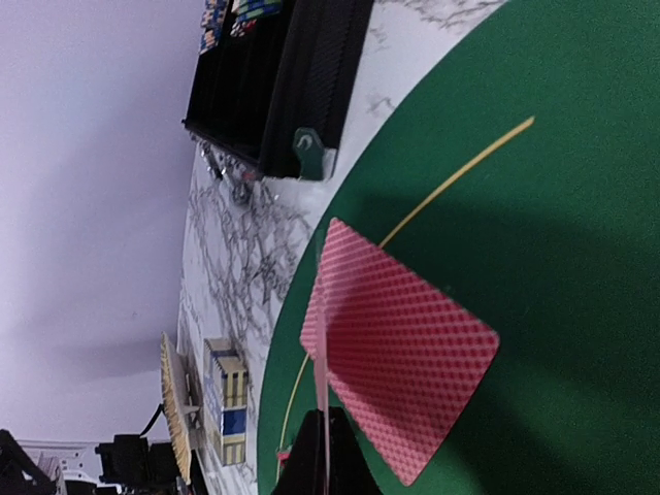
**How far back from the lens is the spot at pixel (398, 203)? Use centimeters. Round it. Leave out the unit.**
11

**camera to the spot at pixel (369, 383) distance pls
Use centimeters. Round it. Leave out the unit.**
12

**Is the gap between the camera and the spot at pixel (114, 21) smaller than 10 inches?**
No.

